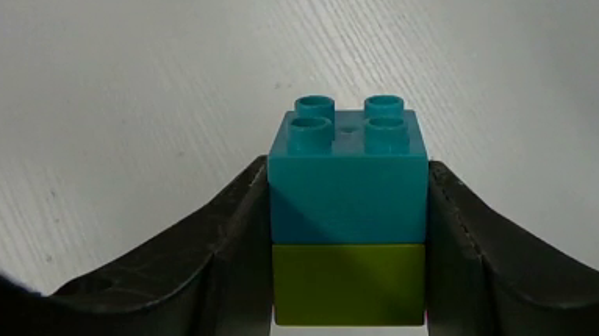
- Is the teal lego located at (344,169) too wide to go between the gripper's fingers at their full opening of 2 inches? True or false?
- False
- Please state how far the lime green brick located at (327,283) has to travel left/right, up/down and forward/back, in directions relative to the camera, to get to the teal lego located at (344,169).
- Right: 0.1 inches / up: 1.0 inches / back: 0.2 inches
